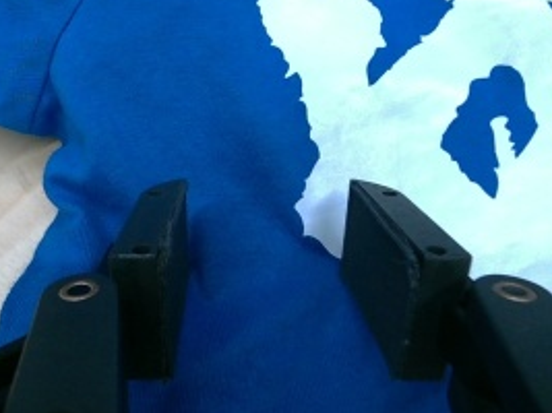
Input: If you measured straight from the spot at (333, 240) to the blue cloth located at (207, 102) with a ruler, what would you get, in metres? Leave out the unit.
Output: 0.047
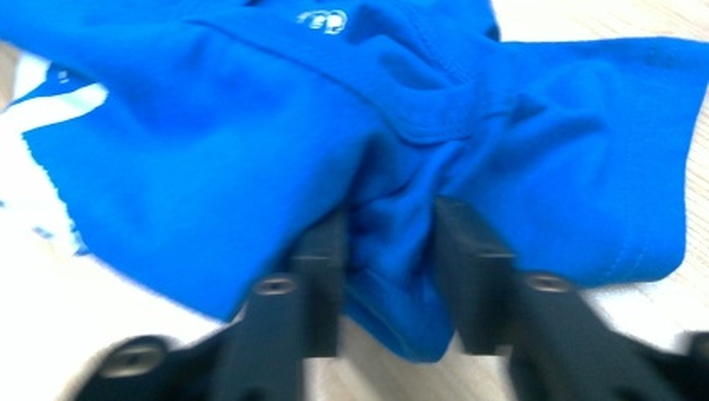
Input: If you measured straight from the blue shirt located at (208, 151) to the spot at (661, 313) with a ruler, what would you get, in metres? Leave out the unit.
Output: 0.149
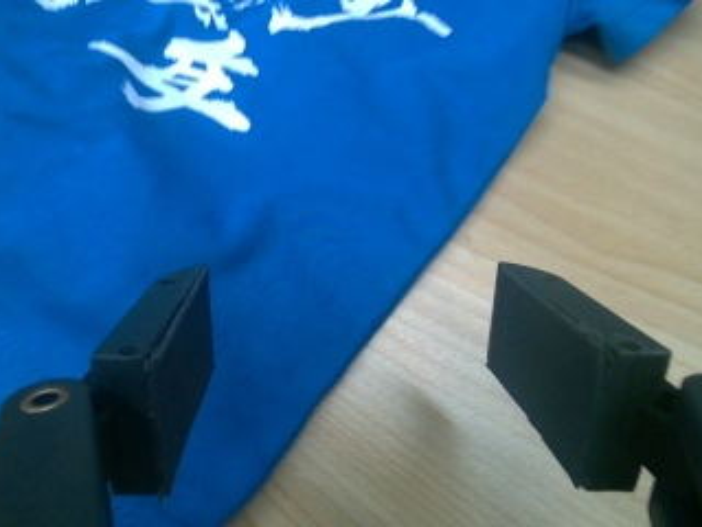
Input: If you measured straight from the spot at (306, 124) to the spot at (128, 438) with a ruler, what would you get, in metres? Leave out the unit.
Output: 0.124
